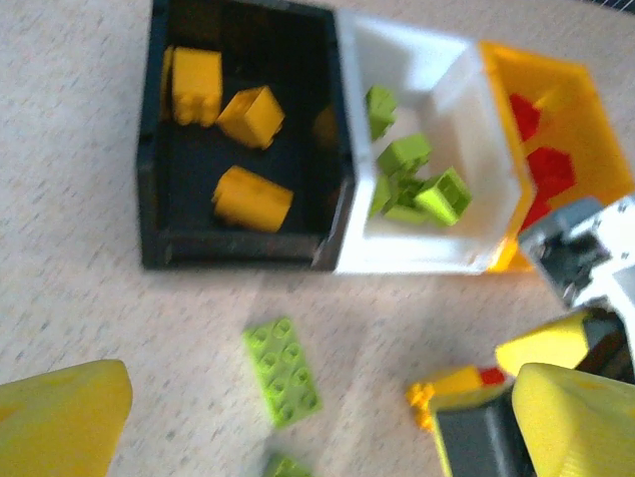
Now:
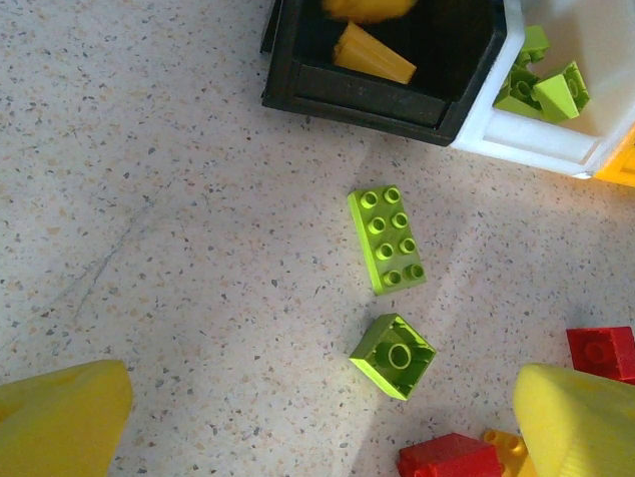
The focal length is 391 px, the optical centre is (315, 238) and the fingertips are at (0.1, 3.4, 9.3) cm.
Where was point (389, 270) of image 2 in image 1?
[282, 404]
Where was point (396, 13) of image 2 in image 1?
[263, 144]
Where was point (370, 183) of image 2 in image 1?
[264, 316]
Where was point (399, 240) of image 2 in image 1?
[292, 371]
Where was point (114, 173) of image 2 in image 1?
[5, 358]
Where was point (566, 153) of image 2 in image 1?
[452, 258]
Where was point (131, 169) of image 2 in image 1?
[24, 349]
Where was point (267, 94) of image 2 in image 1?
[143, 264]
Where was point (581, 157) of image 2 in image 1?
[468, 258]
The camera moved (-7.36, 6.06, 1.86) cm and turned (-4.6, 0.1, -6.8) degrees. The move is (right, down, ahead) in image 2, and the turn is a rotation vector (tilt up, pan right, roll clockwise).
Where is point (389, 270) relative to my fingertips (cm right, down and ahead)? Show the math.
Match in image 1: (282, 404)
Lens distortion: small
Without the rotation = (282, 404) rotated by (4.6, -0.1, 6.8) degrees = (265, 363)
Disparity in x = 265 - 389 = -124 px
Pixels from centre = 265 - 315 = -50 px
Depth = (focal length · move right - pixels from centre · move ahead) / disparity = (391 · (-7.36) - (-50) · 1.86) / (-124) = (-2877.76 - (-93)) / (-124) = -2784.76 / (-124) = 22.5 cm
Right of the camera = (x - centre x) · depth / focal length = (389 - 315) · 22.5 / 391 = 4.3 cm
Down from the camera = (y - centre y) · depth / focal length = (270 - 238) · 22.5 / 391 = 1.8 cm
Offset = (right, down, depth) - fingertips = (4.3, 1.8, 22.5) - (0.1, 3.4, 9.3) = (4.2, -1.6, 13.2) cm
Between the fingers? no
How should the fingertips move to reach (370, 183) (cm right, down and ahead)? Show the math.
Match in image 1: (264, 316)
Lens distortion: small
Without the rotation = (264, 316) rotated by (4.6, -0.1, 6.8) degrees = (257, 277)
Disparity in x = 257 - 370 = -113 px
Pixels from centre = 257 - 315 = -58 px
Depth = (focal length · move right - pixels from centre · move ahead) / disparity = (391 · (-7.36) - (-58) · 1.86) / (-113) = (-2877.76 - (-107.88)) / (-113) = -2769.88 / (-113) = 24.5 cm
Right of the camera = (x - centre x) · depth / focal length = (370 - 315) · 24.5 / 391 = 3.4 cm
Down from the camera = (y - centre y) · depth / focal length = (183 - 238) · 24.5 / 391 = -3.4 cm
Offset = (right, down, depth) - fingertips = (3.4, -3.4, 24.5) - (0.1, 3.4, 9.3) = (3.3, -6.8, 15.2) cm
Between the fingers? no
